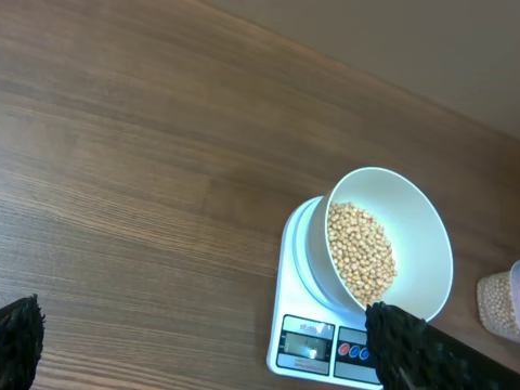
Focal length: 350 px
Find: distance between gripper tips and the small white scale seen at (316, 350). In cm, please. Reply in plain English. Answer: That's about 34.2cm.
Work out how far the gripper fingertips are from the bowl seen at (379, 191). In cm, please. Reply in plain English. Answer: Estimated at 37.8cm.
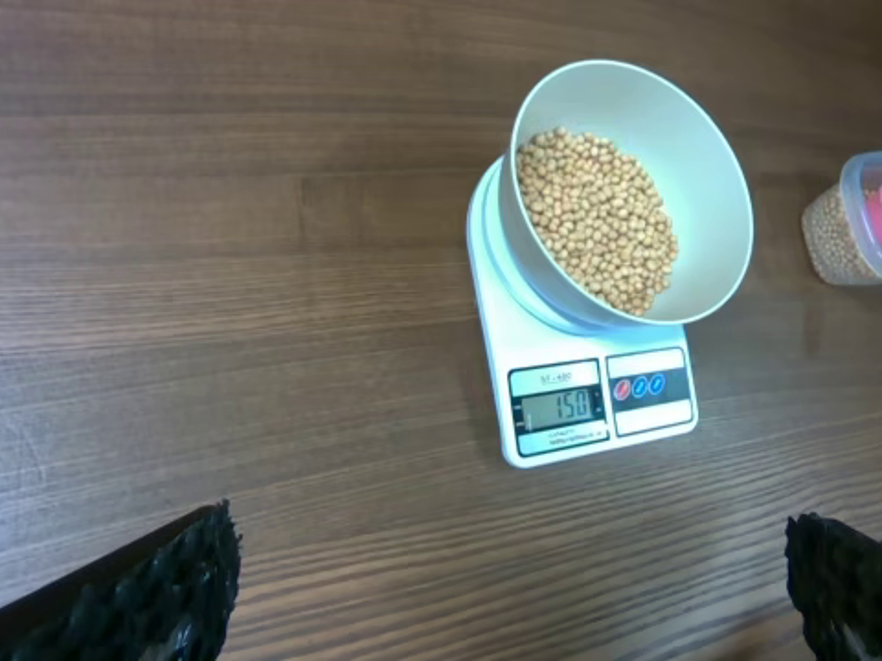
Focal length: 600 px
Find: distance between gripper tips and the scale seen at (592, 384). In cm, please. Reply in plain English. Answer: That's about 30.5cm.
Work out how far the gripper fingertips are from the white bowl seen at (605, 98). In cm, please. Reply in plain English. Answer: Estimated at 34.5cm.
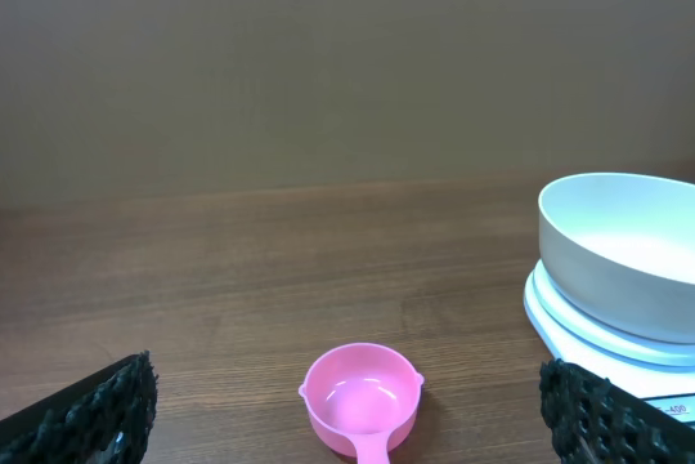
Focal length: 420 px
Find: distance between gripper tips and the pink scoop seen at (359, 391). In cm, please. Reply in plain English. Answer: That's about 20.8cm.
Work out how far the gripper fingertips are from the white bowl seen at (657, 242). In cm, please. Reply in plain English. Answer: Estimated at 36.8cm.
